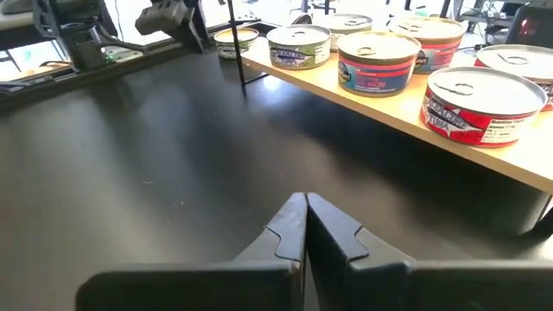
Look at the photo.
- What's the z-distance of the spot at x=343, y=163 from the camera? (in cm) No need to be exact.
- It's roughly 28 centimetres from the lens.
- Report the depth value at the spot at x=531, y=198. (in cm) No need to be exact.
- Looks like 24 centimetres.
- Which is the more faraway one, the spot at x=41, y=106 or the spot at x=512, y=111?
- It's the spot at x=41, y=106.
- distance the spot at x=343, y=163 and the spot at x=346, y=296
(in cm) No need to be exact.
- Around 23 centimetres.
- Depth estimate for the spot at x=238, y=87, please. (in cm) No need to be exact.
- It's roughly 44 centimetres from the lens.
- depth check: the spot at x=346, y=296 vs the spot at x=431, y=128, which is farther
- The spot at x=431, y=128 is further.
